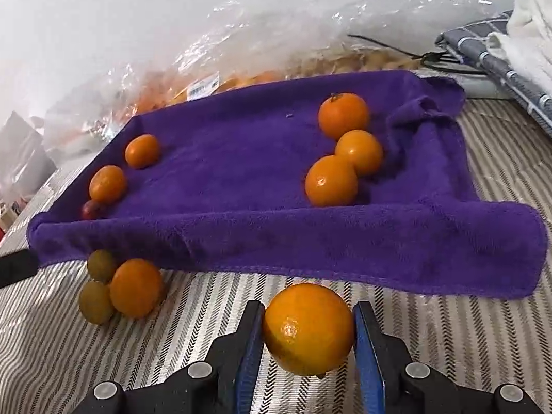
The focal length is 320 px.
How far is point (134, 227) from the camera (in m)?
0.176
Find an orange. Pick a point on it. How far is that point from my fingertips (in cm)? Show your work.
Where the fingertips would meet: at (311, 317), depth: about 12.9 cm
Orange: at (309, 328), depth: about 10.1 cm
Ahead = object depth - fingertip depth = 10.1 - 12.9 = -2.8 cm
Right of the fingertips: about -0.1 cm
Down from the fingertips: about -0.4 cm
Straight-line distance = sqrt(ahead^2 + right^2 + down^2) = sqrt((-2.8)^2 + (-0.1)^2 + (-0.4)^2) = 2.8 cm
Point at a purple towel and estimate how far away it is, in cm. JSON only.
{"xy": [251, 167], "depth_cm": 25.1}
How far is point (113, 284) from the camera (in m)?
0.159
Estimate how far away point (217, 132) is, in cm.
31.7
